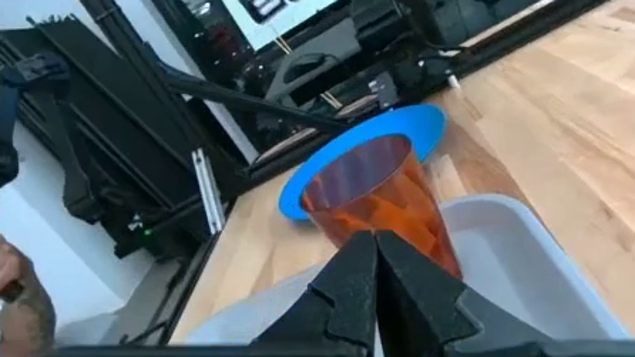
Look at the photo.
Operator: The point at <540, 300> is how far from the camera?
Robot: 11.2in
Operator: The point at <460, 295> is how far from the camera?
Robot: 2.8in
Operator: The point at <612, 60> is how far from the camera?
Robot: 19.3in
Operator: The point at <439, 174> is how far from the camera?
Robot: 19.4in
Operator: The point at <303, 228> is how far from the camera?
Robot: 22.4in
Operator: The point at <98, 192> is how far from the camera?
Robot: 32.6in
